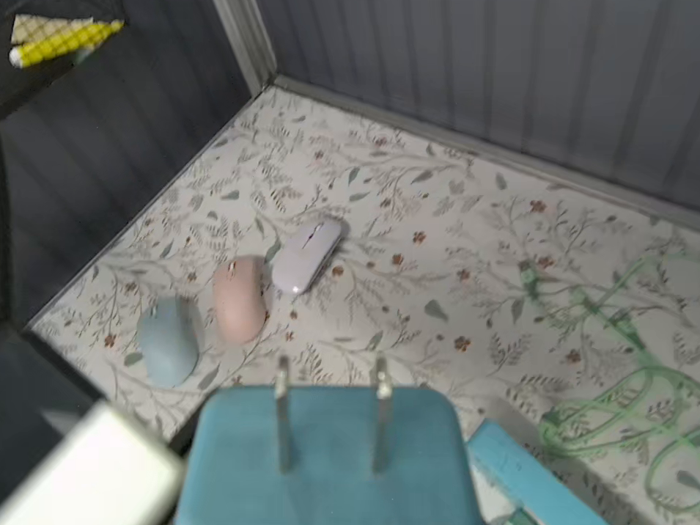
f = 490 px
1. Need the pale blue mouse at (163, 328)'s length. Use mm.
roughly 100mm
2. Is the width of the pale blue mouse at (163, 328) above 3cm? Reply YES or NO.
YES
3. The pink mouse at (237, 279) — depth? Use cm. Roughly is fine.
roughly 60cm
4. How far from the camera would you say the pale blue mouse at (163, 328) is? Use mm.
roughly 582mm
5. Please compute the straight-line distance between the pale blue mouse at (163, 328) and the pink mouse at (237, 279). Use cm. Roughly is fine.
roughly 10cm
